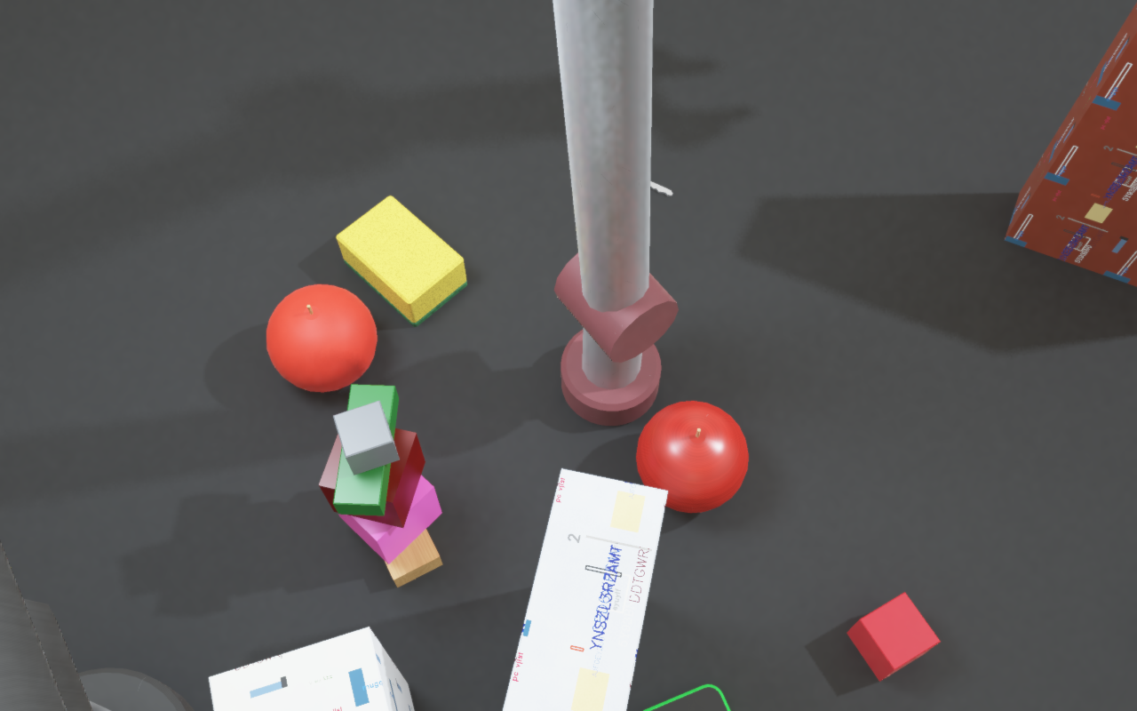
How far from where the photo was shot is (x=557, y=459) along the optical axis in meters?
0.816

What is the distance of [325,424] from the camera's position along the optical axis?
0.830 meters

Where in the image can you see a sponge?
[402,260]

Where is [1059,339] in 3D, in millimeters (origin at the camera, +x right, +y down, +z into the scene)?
(400, -13, 864)

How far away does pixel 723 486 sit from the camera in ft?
2.444

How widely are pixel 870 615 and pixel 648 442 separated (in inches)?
7.53

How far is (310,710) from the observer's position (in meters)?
0.571

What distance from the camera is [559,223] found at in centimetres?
91.9

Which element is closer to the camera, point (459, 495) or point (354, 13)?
point (459, 495)

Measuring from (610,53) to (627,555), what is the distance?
0.836ft

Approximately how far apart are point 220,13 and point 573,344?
52.0cm

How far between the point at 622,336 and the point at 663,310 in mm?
35

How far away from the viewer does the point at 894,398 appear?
0.840m

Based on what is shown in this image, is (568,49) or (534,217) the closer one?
(568,49)

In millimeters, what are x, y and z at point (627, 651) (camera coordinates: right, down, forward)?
(30, 149, 535)

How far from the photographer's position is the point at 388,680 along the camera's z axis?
61.6 cm

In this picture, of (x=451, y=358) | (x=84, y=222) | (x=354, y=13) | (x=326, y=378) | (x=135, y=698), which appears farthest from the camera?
(x=354, y=13)

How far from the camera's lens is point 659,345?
862 mm
